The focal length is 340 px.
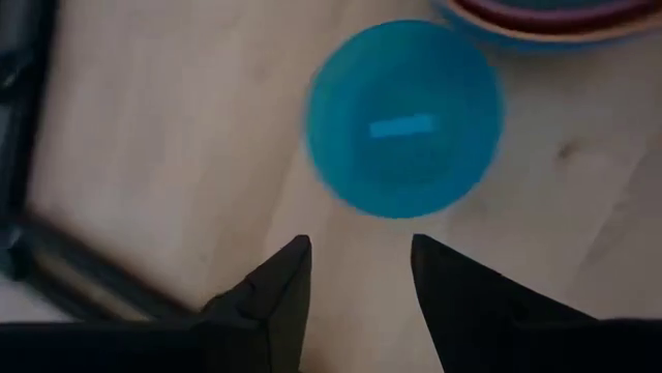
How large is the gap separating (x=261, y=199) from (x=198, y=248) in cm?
8.6

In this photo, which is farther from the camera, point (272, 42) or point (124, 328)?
point (272, 42)

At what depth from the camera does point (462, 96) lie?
0.769 ft

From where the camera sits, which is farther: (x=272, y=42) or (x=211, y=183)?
(x=211, y=183)

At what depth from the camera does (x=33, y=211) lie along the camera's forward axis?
0.389m

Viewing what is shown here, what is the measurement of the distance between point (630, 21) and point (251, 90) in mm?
247

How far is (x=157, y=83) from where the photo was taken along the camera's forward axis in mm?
319

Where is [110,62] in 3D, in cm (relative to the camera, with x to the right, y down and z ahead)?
(-22.6, -12.8, 33.4)

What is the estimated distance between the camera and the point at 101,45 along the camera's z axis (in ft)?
1.100

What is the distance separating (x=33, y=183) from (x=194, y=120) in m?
0.239

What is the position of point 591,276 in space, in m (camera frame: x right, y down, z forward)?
(0.175, 0.058, 0.225)

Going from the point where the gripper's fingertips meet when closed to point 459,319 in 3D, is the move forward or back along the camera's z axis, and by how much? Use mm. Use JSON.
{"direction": "back", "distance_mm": 35}

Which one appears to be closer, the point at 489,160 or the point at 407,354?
the point at 489,160

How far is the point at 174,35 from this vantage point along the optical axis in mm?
308

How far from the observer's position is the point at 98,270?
0.354 metres

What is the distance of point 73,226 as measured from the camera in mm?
371

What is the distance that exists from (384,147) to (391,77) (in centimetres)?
5.2

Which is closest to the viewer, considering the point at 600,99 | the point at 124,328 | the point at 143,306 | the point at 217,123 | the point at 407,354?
the point at 124,328

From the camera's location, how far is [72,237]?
0.373 meters

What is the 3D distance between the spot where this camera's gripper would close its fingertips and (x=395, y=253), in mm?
162

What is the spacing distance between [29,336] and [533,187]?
25.9 cm

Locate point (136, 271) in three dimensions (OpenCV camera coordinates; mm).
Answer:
(-208, 86, 349)

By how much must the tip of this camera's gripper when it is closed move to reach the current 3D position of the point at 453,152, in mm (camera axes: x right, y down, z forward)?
(76, -46, 131)

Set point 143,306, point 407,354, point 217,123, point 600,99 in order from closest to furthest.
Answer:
point 600,99 → point 407,354 → point 217,123 → point 143,306

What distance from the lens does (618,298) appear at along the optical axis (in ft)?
0.726

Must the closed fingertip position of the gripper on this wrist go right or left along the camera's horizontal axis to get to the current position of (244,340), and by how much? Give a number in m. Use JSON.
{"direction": "left", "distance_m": 0.023}

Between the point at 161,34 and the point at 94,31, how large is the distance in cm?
8.6
